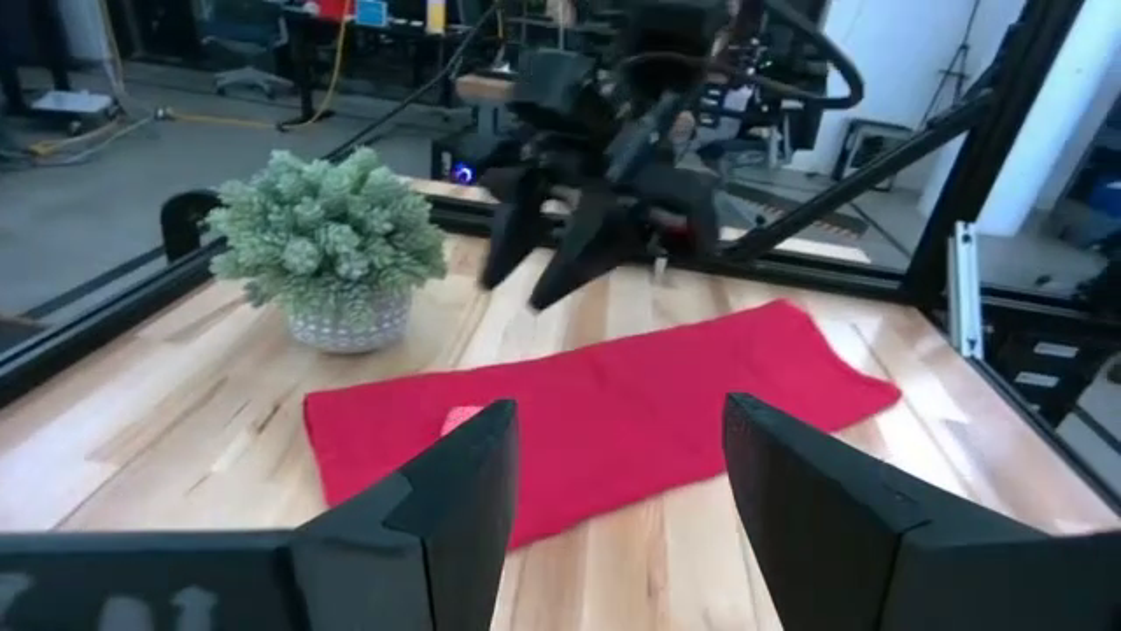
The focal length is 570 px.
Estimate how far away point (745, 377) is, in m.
0.469
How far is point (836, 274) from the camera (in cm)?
67.1
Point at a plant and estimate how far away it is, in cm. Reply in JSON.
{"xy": [333, 237], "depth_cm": 35.8}
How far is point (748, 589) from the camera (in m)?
0.303
